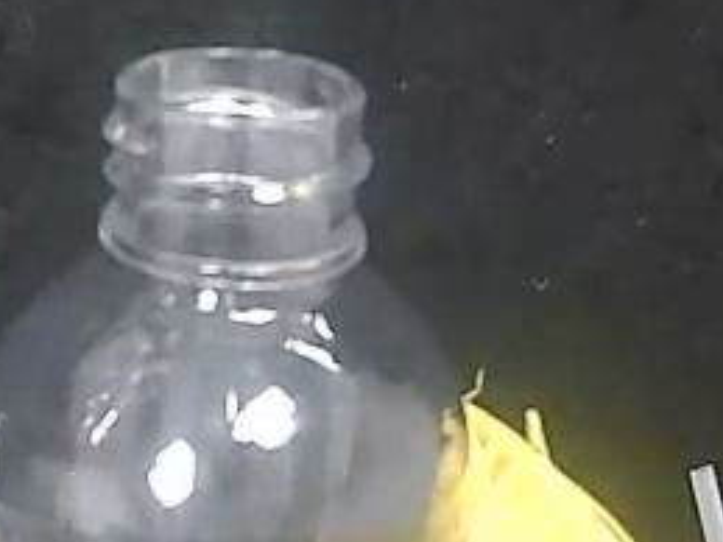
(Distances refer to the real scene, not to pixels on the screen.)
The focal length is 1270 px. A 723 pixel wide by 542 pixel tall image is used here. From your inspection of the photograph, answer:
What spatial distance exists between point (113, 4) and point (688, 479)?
0.106 metres

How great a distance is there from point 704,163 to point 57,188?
0.314ft

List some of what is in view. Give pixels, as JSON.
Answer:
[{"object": "capless clear bottle", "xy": [219, 467]}]

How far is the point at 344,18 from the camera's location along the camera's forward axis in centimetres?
18.1

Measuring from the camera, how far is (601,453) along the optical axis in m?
0.187

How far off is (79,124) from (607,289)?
0.260ft

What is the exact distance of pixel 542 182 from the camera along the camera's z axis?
0.617 feet

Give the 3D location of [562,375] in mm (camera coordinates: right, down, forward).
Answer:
(28, 15, 187)

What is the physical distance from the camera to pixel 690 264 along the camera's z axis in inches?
7.65

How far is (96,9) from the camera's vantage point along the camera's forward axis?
17.0 cm

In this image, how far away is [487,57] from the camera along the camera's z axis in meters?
0.187

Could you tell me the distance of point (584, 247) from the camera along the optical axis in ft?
0.621

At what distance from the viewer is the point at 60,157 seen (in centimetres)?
16.7

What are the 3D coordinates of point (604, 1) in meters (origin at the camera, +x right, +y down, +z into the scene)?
(0.035, -0.040, 0.193)

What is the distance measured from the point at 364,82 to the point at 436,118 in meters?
0.012
